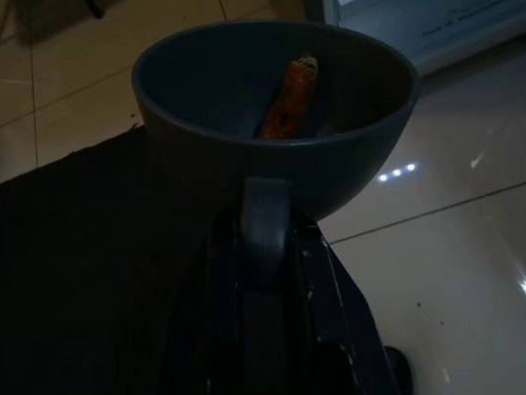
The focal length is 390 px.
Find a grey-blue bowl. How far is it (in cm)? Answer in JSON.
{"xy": [216, 93], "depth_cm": 17.3}
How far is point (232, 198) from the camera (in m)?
0.110
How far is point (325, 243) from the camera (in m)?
0.083
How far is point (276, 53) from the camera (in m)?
0.171
